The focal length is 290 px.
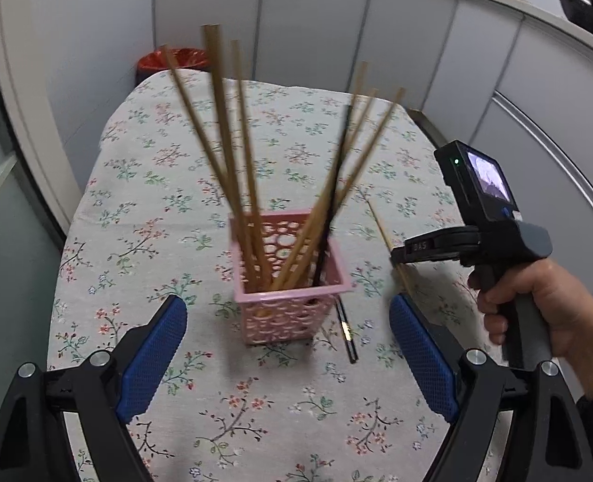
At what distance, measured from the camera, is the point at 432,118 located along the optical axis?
1.152 meters

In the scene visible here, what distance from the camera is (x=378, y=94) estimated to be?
114.2 centimetres

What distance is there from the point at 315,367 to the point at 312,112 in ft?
1.511

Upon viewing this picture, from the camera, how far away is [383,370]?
9.95 inches

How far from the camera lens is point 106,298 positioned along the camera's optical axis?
24.9 cm

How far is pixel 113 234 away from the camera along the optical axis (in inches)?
11.71

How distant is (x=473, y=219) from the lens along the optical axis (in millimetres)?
190

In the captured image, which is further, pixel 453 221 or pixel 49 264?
pixel 453 221

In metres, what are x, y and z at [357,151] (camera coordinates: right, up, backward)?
(0.105, 0.150, -0.470)

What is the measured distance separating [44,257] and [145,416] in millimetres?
232

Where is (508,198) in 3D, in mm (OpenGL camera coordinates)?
(196, 36, -213)

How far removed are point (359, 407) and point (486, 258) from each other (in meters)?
0.165

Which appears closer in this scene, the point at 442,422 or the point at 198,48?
the point at 442,422

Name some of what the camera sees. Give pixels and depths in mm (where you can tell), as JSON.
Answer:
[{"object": "floral tablecloth", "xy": [247, 420], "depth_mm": 209}, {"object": "red bin", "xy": [174, 59]}, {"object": "pink perforated basket", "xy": [289, 292], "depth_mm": 182}]

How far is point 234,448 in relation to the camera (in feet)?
0.622

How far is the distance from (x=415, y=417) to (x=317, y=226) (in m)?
0.204

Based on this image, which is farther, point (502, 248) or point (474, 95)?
point (474, 95)

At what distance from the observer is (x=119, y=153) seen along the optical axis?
1.173 ft
